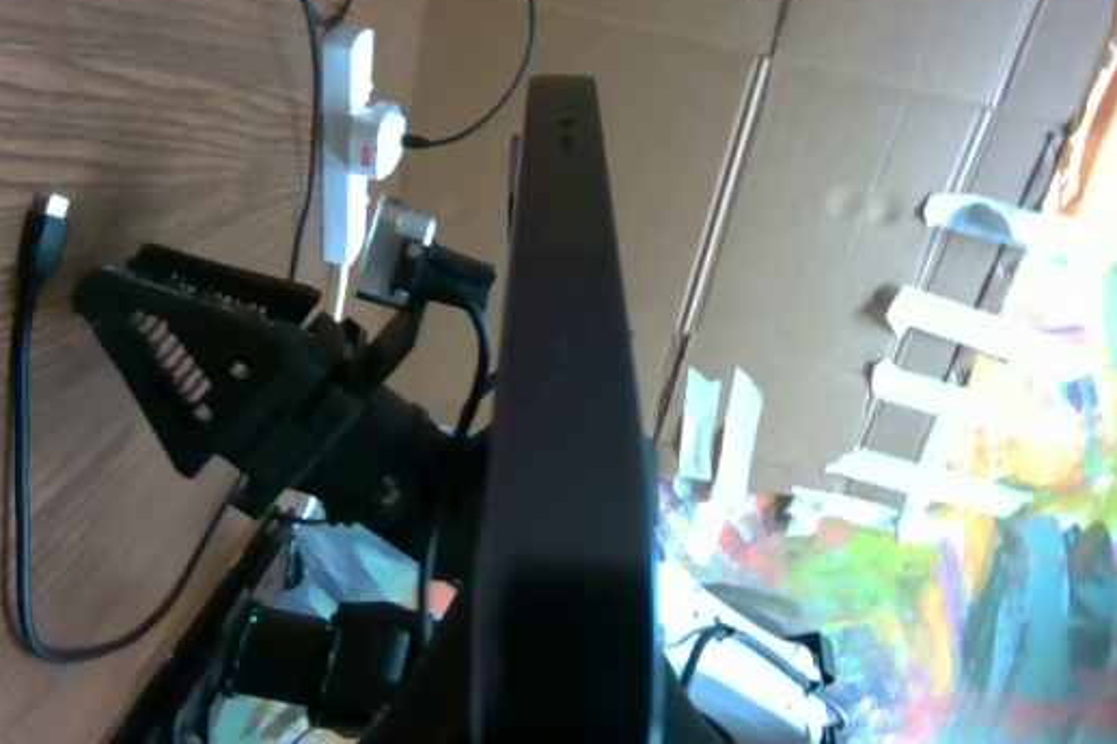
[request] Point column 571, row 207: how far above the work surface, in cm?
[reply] Its height is 18 centimeters.
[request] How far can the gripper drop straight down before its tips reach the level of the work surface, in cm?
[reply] I'd estimate 18 centimeters.
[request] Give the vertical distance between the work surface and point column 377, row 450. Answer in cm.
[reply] It's 13 centimeters up.
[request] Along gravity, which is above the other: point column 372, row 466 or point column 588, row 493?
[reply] Point column 588, row 493 is higher.
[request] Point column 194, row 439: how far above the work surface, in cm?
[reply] Its height is 7 centimeters.
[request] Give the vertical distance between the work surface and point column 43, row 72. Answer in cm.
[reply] Its height is 0 centimeters.
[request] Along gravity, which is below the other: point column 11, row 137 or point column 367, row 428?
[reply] It's point column 11, row 137.
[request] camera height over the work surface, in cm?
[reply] The camera is at 17 centimeters.
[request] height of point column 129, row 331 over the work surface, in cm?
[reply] It's 4 centimeters up.
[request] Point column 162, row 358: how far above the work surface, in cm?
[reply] It's 5 centimeters up.
